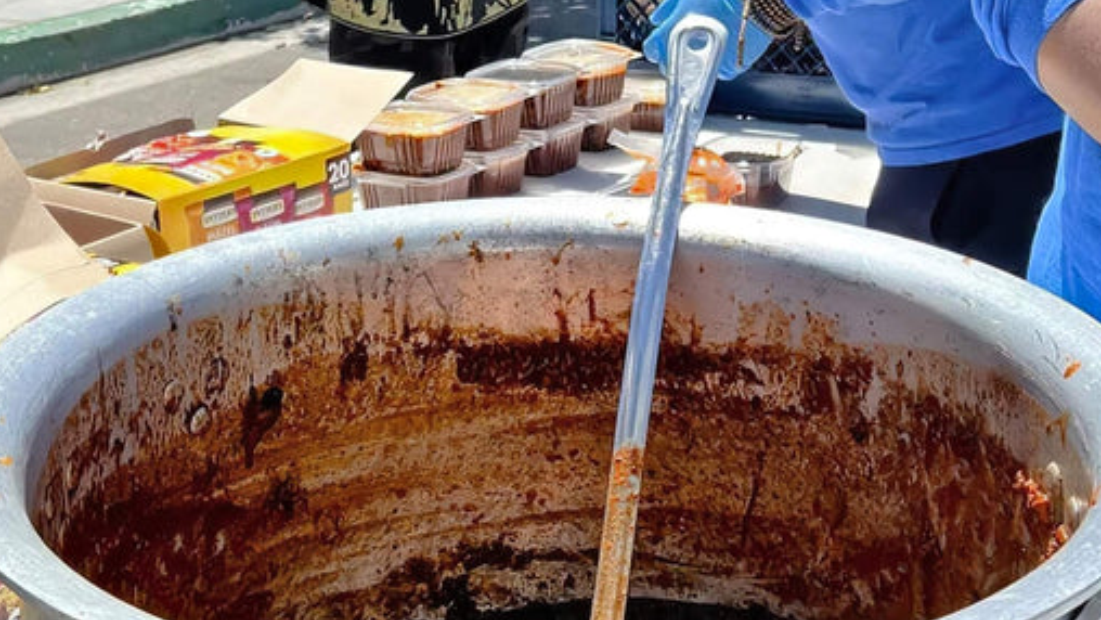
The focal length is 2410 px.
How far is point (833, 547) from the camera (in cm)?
144.5
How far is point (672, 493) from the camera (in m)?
1.474
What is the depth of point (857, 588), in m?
1.438
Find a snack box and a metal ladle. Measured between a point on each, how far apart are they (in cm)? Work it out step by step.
Snack box: pixel (245, 159), depth ≈ 179.4 cm
Metal ladle: pixel (649, 337), depth ≈ 134.1 cm
Offset across the image ≈ 29.0 cm
Depth offset = 179.4 − 134.1 = 45.3 cm
Straight-line distance = √(offset across the image² + depth offset²) = √(29.0² + 45.3²) = 53.8 cm
